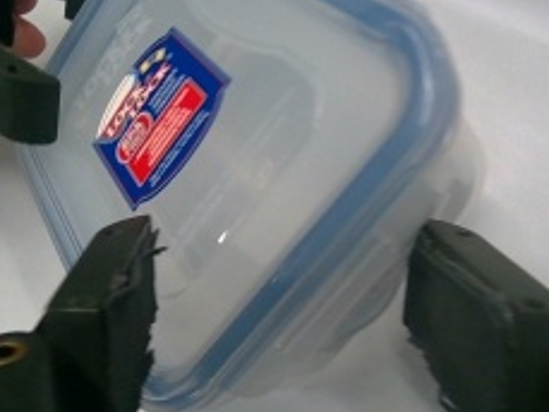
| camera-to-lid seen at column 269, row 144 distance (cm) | 9.1 |
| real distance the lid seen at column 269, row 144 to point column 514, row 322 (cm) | 4.7 |
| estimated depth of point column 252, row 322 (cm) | 8.3 |
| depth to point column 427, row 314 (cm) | 8.4 |
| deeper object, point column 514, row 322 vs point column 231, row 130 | point column 231, row 130 |
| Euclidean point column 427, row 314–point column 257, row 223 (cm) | 3.1 |
